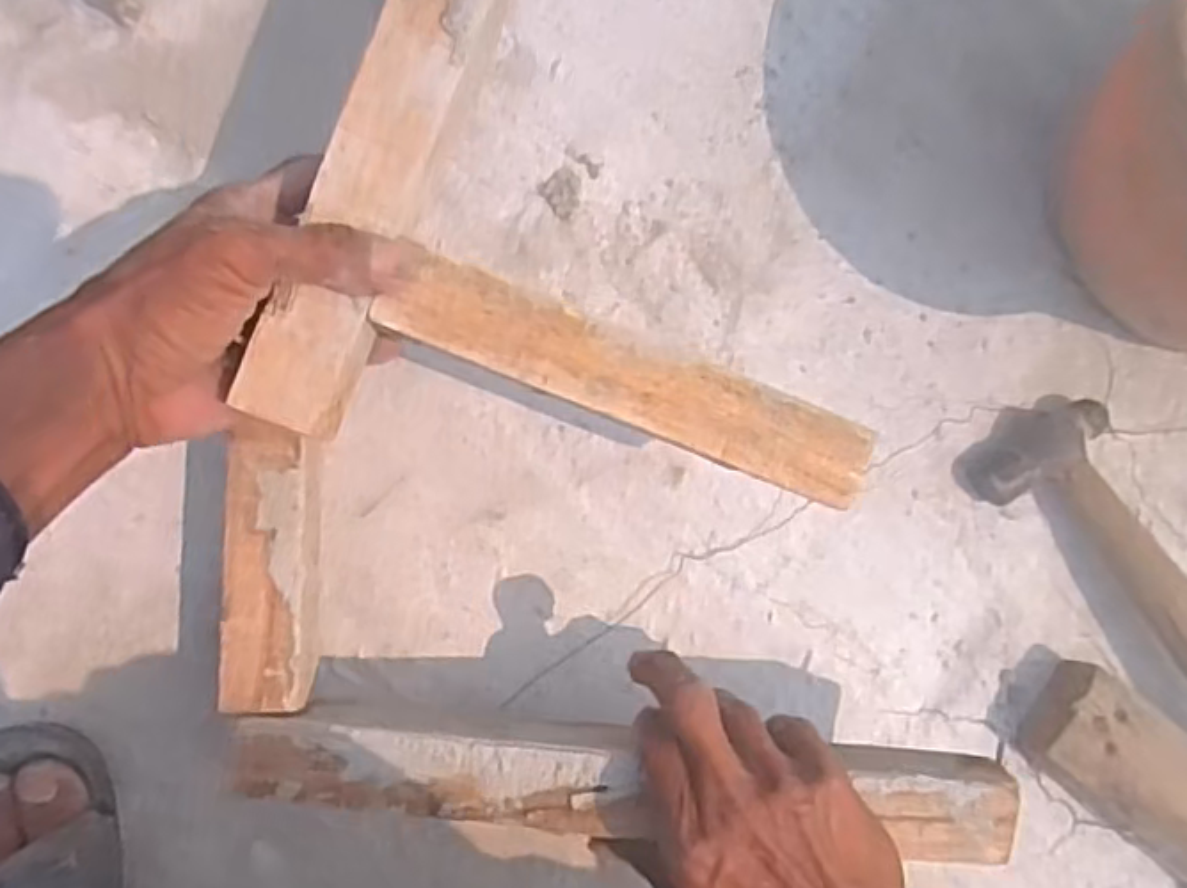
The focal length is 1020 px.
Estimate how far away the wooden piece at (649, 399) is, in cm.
38.7
